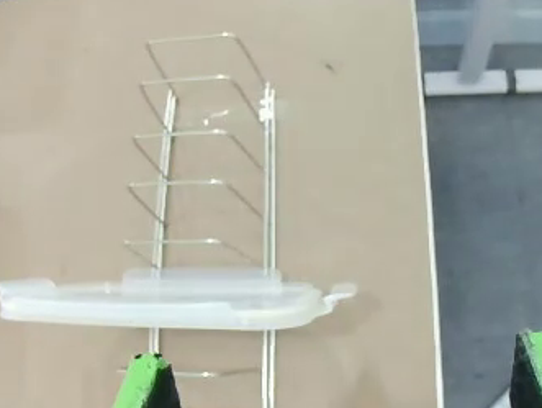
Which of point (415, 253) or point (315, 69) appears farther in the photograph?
point (315, 69)

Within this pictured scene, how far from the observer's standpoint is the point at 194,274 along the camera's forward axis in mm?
469

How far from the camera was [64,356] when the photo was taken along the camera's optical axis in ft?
1.512

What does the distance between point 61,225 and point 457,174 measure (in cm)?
114.7

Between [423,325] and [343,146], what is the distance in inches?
6.33

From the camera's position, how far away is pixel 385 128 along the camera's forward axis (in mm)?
491

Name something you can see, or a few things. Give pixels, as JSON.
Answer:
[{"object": "wire rack", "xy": [203, 149]}]

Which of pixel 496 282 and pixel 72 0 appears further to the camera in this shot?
pixel 496 282

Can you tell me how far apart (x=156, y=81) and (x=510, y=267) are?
3.593 ft

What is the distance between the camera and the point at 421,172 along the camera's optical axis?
18.62 inches

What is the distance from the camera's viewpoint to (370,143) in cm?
48.8

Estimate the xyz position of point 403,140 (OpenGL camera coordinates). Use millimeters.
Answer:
(109, 54, -484)

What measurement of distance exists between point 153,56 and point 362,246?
27.0 cm

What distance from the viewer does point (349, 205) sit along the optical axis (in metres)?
0.471

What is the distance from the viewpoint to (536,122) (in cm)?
146.8

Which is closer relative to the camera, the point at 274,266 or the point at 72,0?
the point at 274,266

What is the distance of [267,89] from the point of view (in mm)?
514

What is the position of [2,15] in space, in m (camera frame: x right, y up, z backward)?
(-0.310, 0.211, -0.608)
